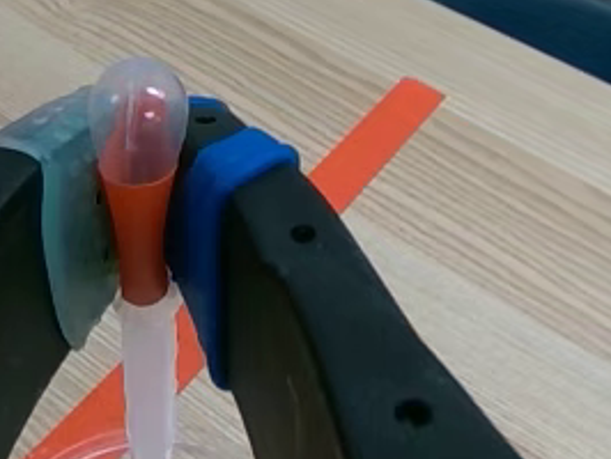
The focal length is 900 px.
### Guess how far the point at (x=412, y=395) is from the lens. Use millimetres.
about 70 millimetres

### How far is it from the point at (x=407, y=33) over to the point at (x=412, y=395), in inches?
about 14.5 inches

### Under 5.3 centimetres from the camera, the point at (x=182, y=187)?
no

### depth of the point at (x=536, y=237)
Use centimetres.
about 34.6 centimetres

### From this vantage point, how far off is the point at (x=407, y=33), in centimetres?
about 42.0 centimetres

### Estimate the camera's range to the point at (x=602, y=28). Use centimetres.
about 101.4 centimetres

